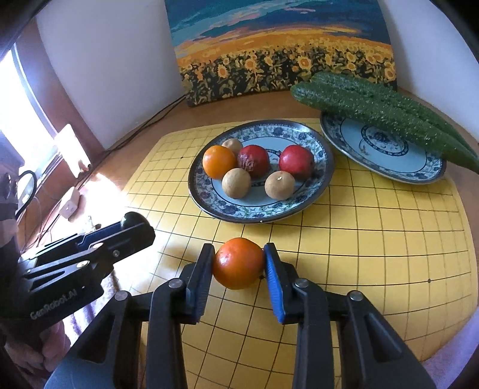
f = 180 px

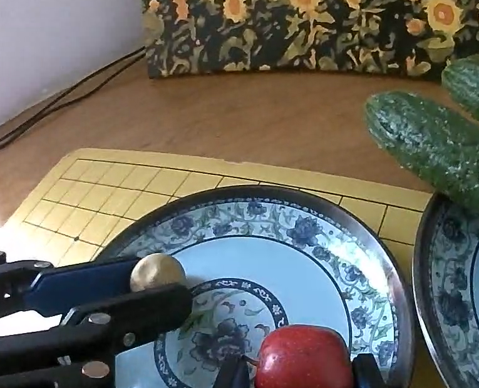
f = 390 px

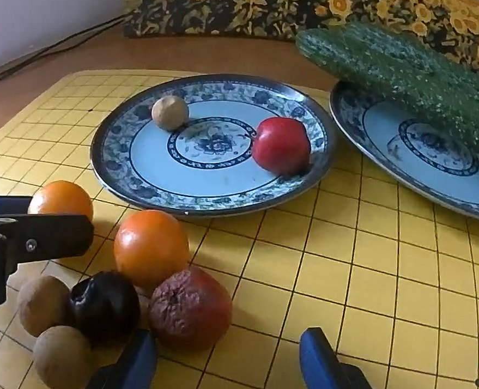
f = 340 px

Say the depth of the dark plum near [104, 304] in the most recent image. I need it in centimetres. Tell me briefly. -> I'd estimate 10.3 centimetres.
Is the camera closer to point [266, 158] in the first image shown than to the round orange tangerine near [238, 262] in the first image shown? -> no
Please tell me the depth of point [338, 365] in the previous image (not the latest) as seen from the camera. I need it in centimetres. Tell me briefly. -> About 9.3 centimetres from the camera.
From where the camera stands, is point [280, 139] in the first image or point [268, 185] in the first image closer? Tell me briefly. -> I'd say point [268, 185] in the first image.
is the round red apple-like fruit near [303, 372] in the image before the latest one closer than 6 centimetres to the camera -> no
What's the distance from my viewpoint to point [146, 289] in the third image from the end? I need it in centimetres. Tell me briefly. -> About 13.5 centimetres from the camera.
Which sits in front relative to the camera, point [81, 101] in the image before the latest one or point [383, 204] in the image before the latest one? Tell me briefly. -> Point [383, 204] in the image before the latest one, it seems.
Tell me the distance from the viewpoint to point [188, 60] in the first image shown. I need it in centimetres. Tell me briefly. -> Around 30.9 centimetres.
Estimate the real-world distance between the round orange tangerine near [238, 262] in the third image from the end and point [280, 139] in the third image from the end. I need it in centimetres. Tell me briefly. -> Around 15.6 centimetres, point to point.
